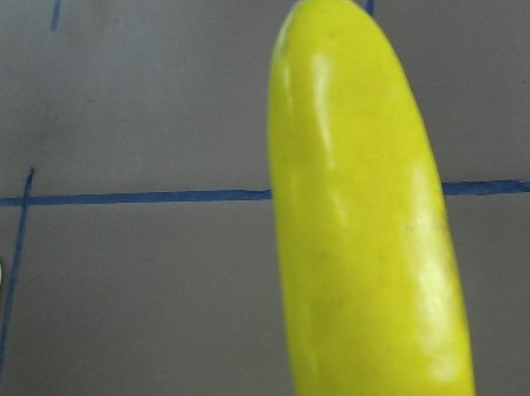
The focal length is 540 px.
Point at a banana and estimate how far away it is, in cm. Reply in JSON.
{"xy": [377, 323], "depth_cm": 10.9}
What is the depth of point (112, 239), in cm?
53.0
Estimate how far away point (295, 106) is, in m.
0.124
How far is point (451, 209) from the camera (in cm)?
41.3
